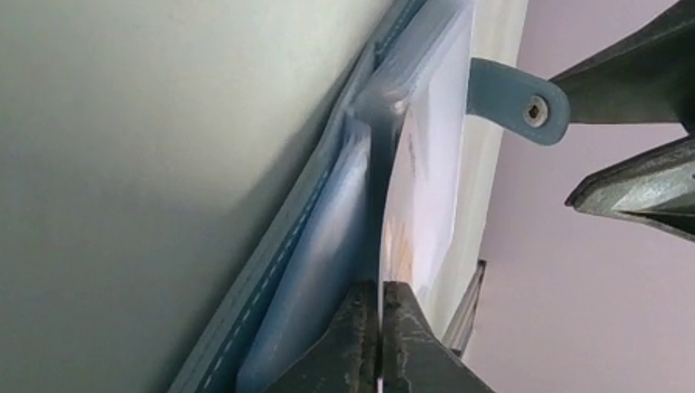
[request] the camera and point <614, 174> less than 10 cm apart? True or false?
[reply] false
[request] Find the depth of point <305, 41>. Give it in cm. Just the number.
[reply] 11.8
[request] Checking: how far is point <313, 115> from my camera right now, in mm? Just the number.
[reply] 128
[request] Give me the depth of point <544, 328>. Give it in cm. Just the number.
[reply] 71.1
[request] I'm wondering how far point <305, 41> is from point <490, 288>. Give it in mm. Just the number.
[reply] 638
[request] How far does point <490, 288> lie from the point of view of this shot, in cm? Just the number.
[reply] 72.2
